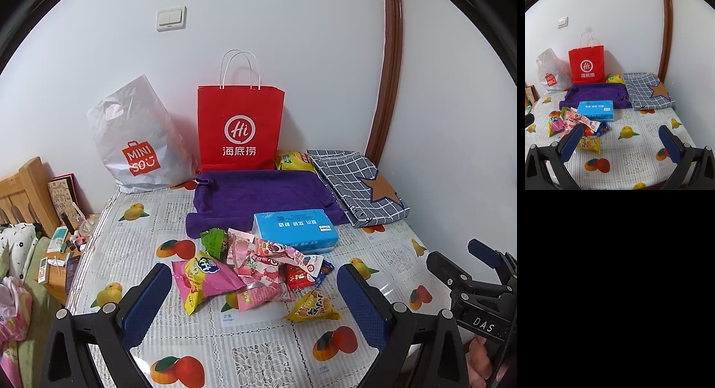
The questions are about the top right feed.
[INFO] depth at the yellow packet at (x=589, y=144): 23.5 cm
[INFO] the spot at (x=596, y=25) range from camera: 47.5 cm
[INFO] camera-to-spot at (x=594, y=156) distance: 24.2 cm
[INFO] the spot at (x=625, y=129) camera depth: 34.7 cm
